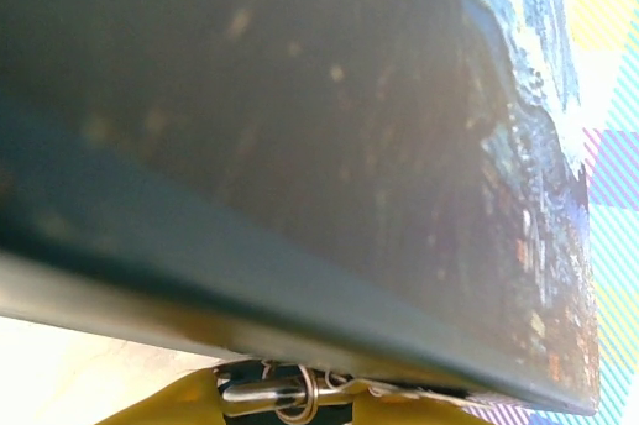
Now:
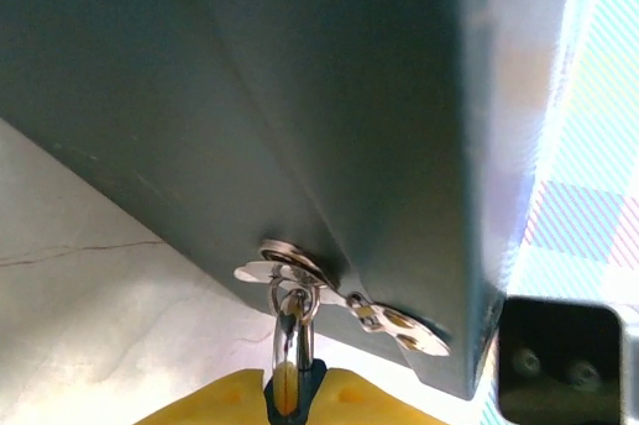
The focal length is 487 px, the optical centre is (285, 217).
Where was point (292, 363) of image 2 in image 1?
moved
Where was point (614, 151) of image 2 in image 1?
out of view
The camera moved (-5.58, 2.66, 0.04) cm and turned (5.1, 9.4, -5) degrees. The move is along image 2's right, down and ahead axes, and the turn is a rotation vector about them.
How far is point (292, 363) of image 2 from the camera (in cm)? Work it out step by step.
Same point in image 1: it moved, so can't triangulate
Estimated depth ~ 8.3 cm
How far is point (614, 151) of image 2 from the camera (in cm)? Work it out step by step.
Same point in image 1: out of view, so can't triangulate
Estimated depth ~ 58.8 cm
